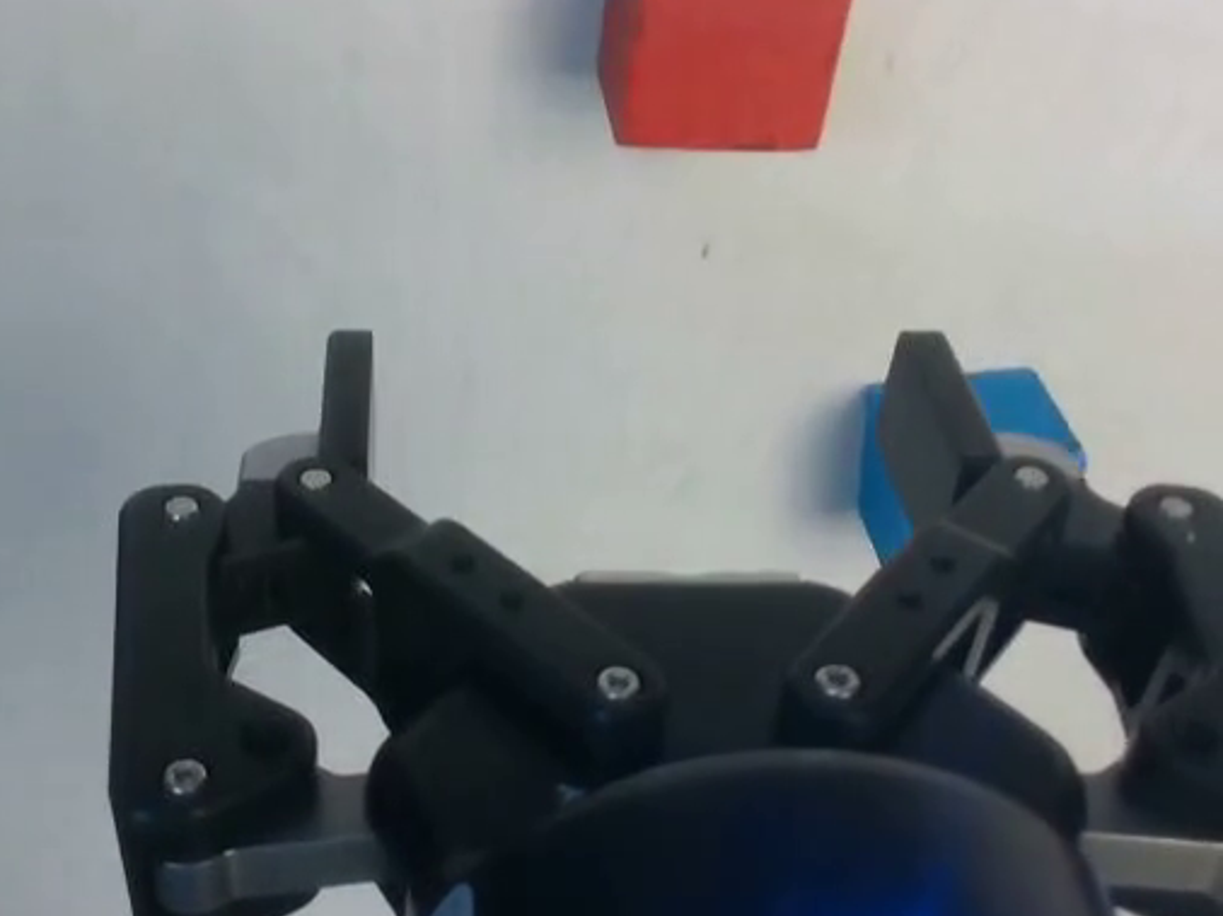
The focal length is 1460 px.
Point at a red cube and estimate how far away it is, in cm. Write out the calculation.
Pixel: (716, 54)
Endpoints: (603, 59), (837, 59)
Span in the image = 837 - 603 = 234 px
Physical span ≈ 5.8 cm
Depth = focal length · physical span / span in the image = 1460 · 5.8 / 234 = 36.2 cm
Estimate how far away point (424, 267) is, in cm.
43.1
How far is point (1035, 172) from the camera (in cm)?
41.7
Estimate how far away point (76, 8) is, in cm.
38.4
